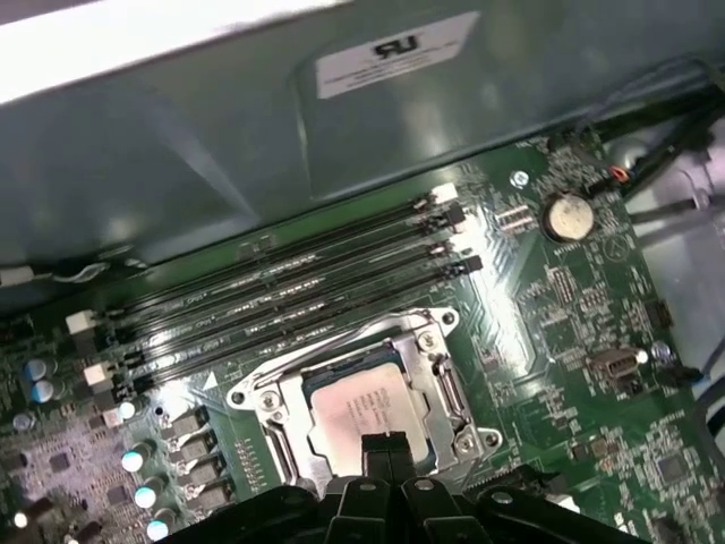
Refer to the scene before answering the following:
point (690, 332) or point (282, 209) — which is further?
point (690, 332)

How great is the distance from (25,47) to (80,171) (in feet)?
0.163

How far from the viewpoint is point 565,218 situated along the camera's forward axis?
0.194 meters

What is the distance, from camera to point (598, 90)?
0.166m

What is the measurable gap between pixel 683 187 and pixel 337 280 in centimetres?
18.2

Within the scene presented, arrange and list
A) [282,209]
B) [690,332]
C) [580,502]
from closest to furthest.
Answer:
1. [282,209]
2. [580,502]
3. [690,332]

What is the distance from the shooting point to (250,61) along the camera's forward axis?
66mm

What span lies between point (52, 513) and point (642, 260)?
0.273 metres

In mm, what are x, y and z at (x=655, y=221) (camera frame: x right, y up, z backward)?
(147, 27, -221)

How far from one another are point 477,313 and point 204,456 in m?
0.128

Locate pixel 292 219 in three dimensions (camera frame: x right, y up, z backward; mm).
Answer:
(-28, 24, -189)

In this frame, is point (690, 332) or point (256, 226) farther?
point (690, 332)

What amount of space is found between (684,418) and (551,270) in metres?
0.093

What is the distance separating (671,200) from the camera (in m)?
0.223

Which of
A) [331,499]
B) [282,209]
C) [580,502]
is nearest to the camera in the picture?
[331,499]

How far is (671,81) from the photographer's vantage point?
19.6 centimetres

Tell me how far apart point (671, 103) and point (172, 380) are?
0.270 meters

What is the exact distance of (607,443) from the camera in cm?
19.8

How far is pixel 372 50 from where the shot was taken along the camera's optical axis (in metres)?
0.078

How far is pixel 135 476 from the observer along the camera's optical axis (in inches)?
7.07

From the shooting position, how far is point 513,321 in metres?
0.197

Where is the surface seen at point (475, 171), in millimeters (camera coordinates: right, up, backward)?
(51, 46, -198)

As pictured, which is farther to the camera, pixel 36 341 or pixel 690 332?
pixel 690 332
